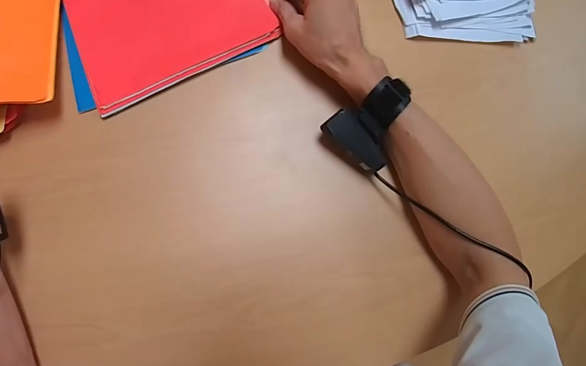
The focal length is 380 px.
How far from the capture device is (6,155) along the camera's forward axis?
0.352m

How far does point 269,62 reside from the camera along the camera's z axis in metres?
0.401

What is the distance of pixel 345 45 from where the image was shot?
0.358 meters

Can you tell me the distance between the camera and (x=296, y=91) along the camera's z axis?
15.73 inches

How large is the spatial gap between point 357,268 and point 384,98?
0.168 m

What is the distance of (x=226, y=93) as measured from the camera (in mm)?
390

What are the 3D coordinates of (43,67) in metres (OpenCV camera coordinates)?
(-0.261, -0.117, 0.327)

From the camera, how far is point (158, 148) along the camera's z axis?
1.228ft

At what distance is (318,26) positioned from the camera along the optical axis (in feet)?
1.151

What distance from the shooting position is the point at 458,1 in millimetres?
424

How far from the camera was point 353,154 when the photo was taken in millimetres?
380

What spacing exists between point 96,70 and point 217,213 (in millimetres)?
207

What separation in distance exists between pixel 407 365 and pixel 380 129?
0.252 metres

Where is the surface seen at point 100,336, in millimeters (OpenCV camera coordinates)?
(-184, 171, 341)

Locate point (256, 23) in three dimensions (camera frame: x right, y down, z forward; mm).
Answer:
(-36, -176, 398)
